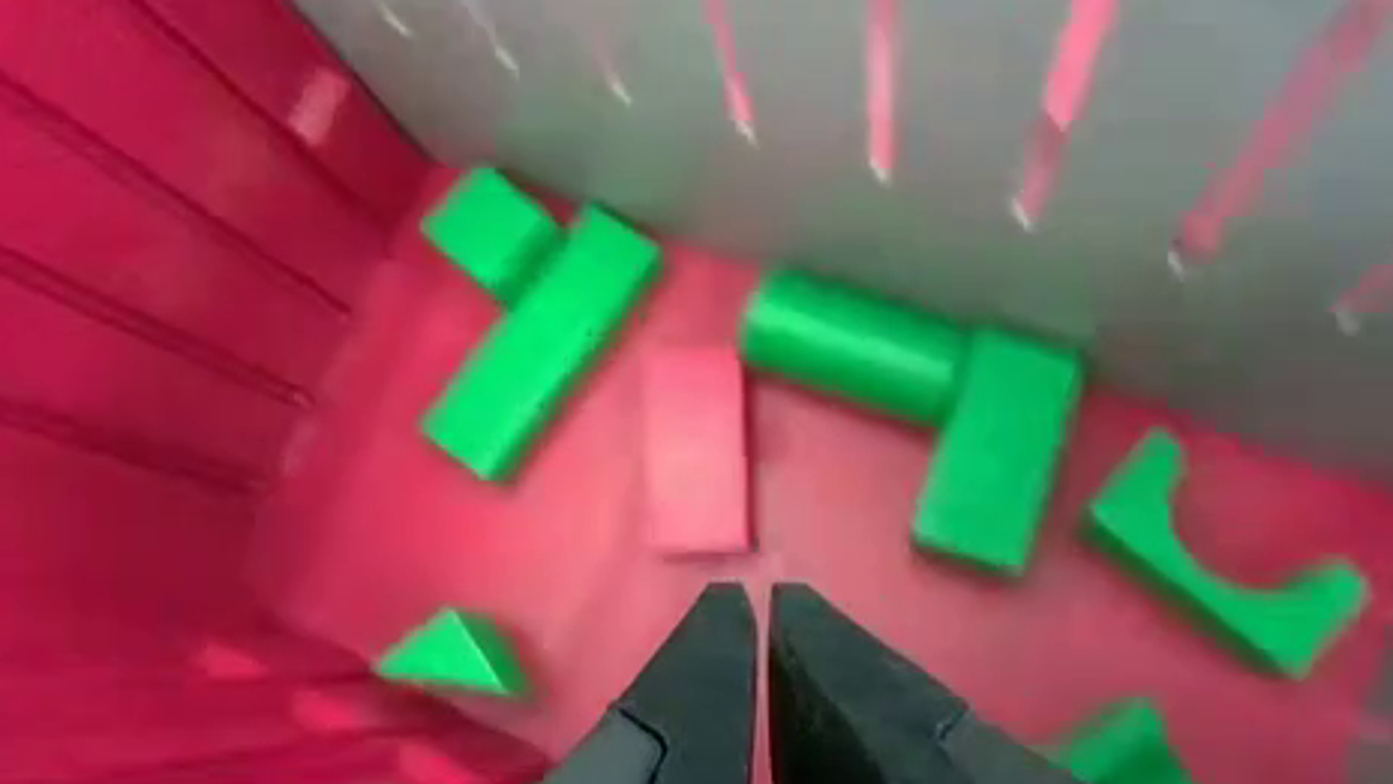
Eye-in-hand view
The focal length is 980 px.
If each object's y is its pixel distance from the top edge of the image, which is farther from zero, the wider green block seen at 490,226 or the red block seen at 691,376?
the red block
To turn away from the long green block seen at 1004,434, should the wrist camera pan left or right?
left
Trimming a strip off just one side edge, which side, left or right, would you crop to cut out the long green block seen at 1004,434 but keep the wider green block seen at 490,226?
right
